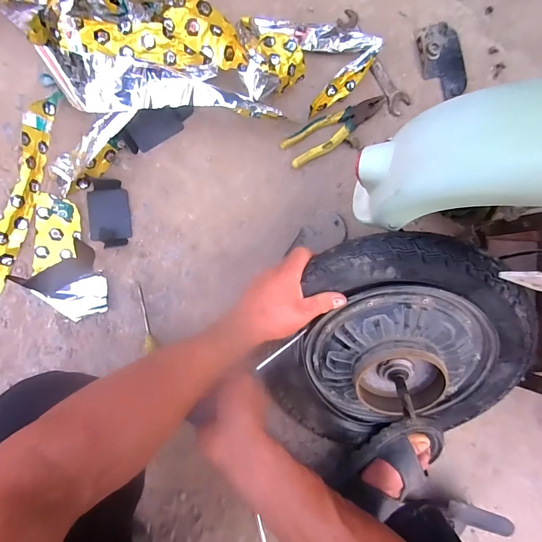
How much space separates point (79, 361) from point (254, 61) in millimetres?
531

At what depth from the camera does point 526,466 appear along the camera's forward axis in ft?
2.223

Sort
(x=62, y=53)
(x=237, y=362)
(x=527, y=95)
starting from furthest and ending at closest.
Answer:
(x=62, y=53) > (x=237, y=362) > (x=527, y=95)

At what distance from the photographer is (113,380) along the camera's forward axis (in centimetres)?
29.8

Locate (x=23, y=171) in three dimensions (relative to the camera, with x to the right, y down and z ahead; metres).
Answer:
(-0.357, -0.144, 0.496)

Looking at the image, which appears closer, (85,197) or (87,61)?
(87,61)

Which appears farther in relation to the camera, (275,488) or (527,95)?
(275,488)

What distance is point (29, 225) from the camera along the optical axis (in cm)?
51.9

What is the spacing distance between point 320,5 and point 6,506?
750 mm

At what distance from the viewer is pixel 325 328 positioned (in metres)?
0.480

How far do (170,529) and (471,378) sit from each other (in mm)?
541

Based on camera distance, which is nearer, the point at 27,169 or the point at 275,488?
the point at 275,488

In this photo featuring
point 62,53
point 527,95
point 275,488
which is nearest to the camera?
point 527,95

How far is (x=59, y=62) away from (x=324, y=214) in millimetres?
425

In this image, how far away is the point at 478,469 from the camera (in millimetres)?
659

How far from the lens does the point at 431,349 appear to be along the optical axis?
453mm

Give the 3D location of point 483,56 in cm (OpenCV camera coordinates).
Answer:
(39.1, -39.6, 63.4)

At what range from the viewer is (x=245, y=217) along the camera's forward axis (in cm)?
56.7

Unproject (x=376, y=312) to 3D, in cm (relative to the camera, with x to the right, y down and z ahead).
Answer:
(13.6, 5.4, 44.5)

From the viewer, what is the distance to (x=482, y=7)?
64.1 centimetres

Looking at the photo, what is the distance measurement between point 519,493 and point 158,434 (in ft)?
2.451

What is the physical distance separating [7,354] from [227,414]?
39.0 centimetres

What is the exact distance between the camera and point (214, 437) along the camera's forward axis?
1.204ft
